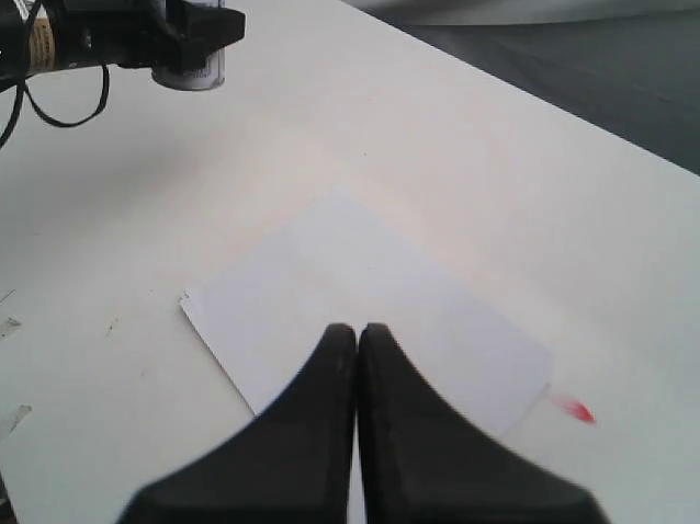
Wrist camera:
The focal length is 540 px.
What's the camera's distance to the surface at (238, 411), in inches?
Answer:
19.6
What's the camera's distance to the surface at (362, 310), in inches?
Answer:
21.1
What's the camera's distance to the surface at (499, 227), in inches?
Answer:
22.5
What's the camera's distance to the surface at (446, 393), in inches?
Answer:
18.7
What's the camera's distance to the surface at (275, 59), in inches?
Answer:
32.2
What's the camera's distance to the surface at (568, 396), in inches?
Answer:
18.2
